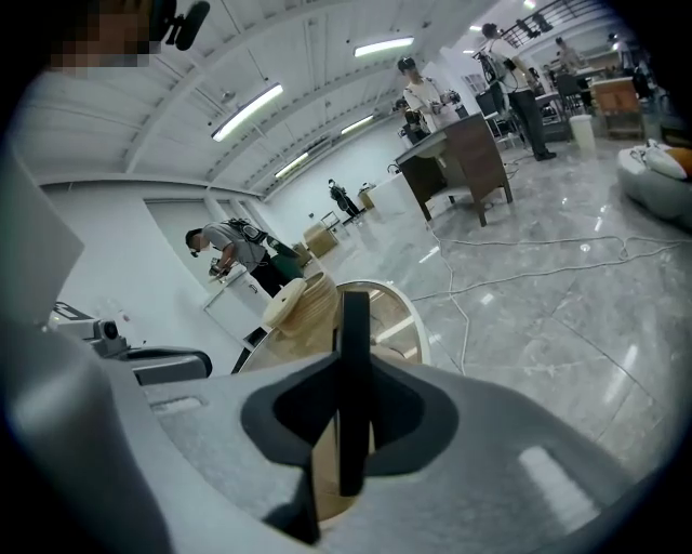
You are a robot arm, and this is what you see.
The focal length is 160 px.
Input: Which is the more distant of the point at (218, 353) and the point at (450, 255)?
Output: point at (218, 353)
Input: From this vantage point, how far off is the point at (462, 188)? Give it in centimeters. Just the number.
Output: 123.7
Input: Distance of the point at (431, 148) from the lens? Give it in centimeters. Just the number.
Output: 104.2
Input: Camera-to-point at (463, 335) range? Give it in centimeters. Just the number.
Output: 56.9
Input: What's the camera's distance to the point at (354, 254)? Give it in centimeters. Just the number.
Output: 237.9
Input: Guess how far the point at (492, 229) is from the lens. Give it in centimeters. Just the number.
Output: 92.1
